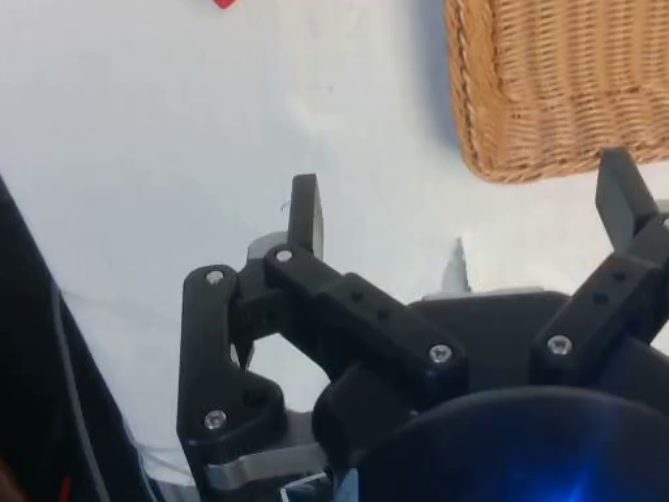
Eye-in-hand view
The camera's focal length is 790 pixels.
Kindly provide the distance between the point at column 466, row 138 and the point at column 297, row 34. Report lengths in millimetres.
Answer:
about 140 mm
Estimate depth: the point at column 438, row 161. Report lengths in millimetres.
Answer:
about 641 mm
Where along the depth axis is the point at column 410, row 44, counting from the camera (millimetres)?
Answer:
about 573 mm
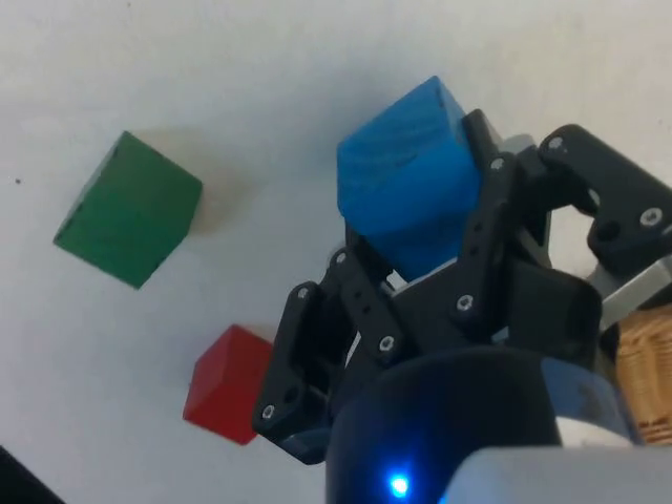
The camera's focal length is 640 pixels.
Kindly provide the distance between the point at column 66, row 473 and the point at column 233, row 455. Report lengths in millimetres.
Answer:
about 144 mm
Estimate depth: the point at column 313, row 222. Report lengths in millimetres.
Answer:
about 373 mm
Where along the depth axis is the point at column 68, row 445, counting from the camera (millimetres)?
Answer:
about 511 mm
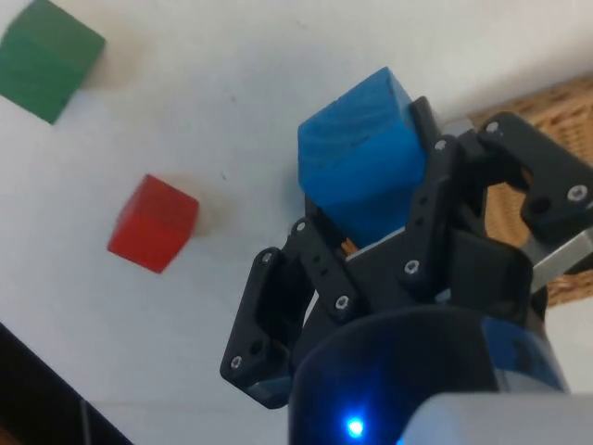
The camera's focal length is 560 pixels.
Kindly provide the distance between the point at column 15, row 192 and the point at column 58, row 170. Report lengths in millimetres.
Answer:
about 48 mm
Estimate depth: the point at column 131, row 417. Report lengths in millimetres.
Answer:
about 691 mm
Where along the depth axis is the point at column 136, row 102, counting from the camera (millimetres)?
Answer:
about 415 mm
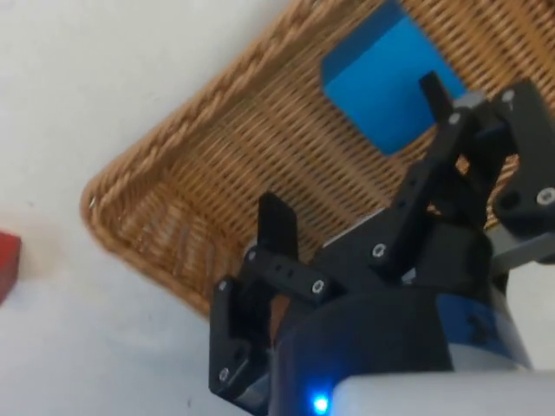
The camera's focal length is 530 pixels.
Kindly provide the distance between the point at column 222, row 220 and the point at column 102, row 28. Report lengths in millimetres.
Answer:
about 138 mm
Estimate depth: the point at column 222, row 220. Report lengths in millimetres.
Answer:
about 360 mm
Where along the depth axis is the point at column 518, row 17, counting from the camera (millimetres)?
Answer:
about 282 mm
